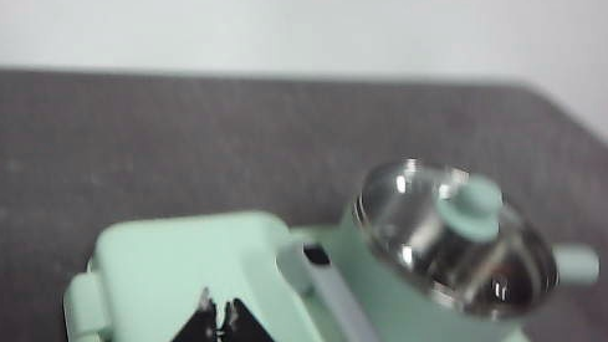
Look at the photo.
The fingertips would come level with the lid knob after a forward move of 27.4 centimeters.
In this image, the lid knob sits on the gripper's right.
